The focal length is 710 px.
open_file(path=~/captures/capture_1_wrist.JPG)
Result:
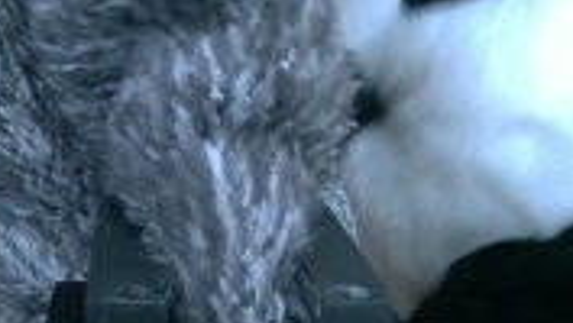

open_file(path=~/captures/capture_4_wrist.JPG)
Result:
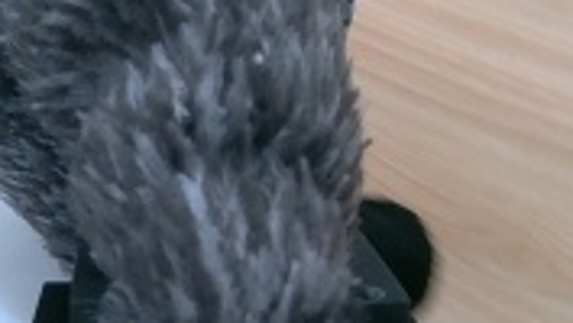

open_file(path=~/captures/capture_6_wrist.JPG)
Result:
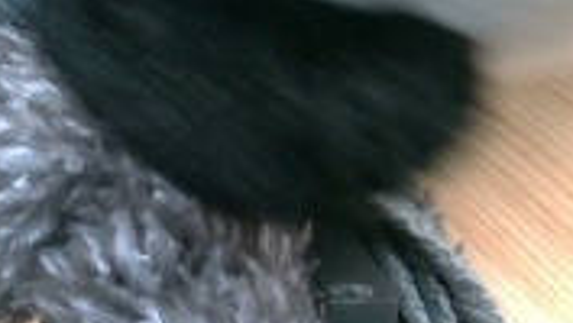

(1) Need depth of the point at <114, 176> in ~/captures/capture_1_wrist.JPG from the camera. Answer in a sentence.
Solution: The distance from the camera to the point at <114, 176> in ~/captures/capture_1_wrist.JPG is 3.4 in.
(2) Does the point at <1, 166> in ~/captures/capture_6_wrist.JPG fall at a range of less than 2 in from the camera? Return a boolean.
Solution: False
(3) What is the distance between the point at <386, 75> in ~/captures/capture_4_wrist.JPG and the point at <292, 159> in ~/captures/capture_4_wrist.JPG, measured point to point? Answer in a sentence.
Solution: Taking depth into account, the point at <386, 75> in ~/captures/capture_4_wrist.JPG and the point at <292, 159> in ~/captures/capture_4_wrist.JPG are 10.8 in apart.
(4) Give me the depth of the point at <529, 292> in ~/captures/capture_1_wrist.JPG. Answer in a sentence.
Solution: The point at <529, 292> in ~/captures/capture_1_wrist.JPG has a depth from the camera of 5.5 in.
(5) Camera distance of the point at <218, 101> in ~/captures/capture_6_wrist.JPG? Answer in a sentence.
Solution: The distance from the camera to the point at <218, 101> in ~/captures/capture_6_wrist.JPG is 2.9 in.
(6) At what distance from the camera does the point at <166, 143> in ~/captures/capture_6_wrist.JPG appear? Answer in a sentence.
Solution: The distance between the lens and the point at <166, 143> in ~/captures/capture_6_wrist.JPG is 2.9 in.
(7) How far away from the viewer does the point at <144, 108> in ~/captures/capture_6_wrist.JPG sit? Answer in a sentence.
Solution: The depth at the point at <144, 108> in ~/captures/capture_6_wrist.JPG is 2.9 in.
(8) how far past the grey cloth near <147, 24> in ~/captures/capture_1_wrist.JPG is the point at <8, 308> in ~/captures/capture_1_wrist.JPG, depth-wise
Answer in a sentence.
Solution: The depth offset of the point at <8, 308> in ~/captures/capture_1_wrist.JPG relative to the grey cloth near <147, 24> in ~/captures/capture_1_wrist.JPG is 1.1 in.
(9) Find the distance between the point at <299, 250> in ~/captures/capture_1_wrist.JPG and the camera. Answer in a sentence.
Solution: The camera's distance to the point at <299, 250> in ~/captures/capture_1_wrist.JPG comes out to 3.3 in.
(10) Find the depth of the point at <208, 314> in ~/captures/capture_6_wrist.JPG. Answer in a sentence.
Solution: The camera sees the point at <208, 314> in ~/captures/capture_6_wrist.JPG at a depth of 2.8 in.
